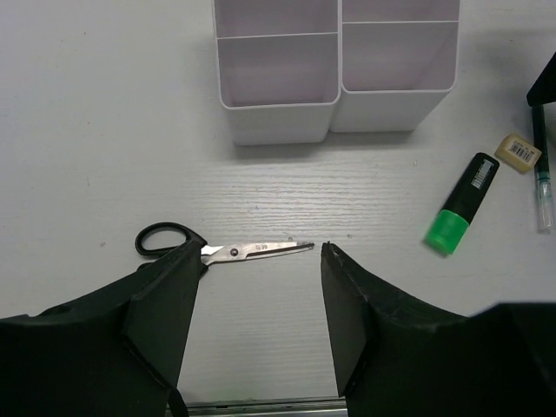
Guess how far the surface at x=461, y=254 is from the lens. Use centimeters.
30.8 centimeters
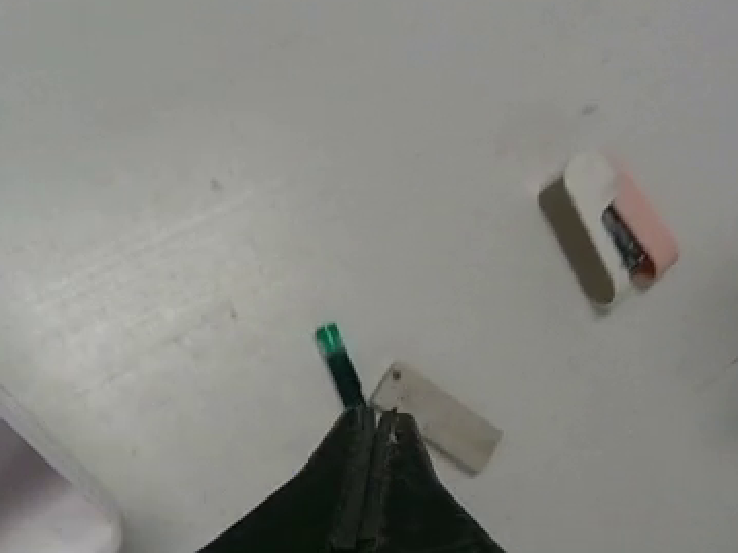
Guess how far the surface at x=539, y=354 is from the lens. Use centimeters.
35.3 centimeters
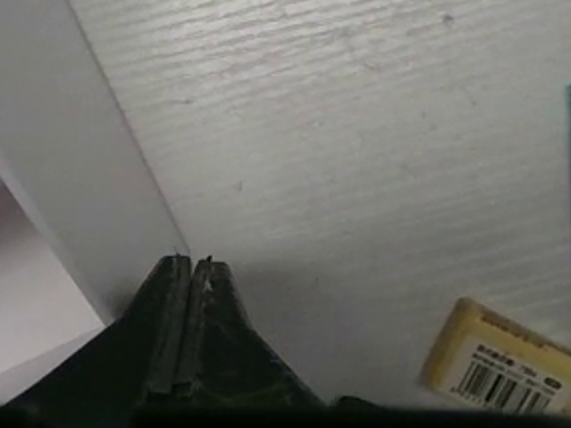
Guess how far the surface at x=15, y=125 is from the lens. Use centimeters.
12.3 centimeters
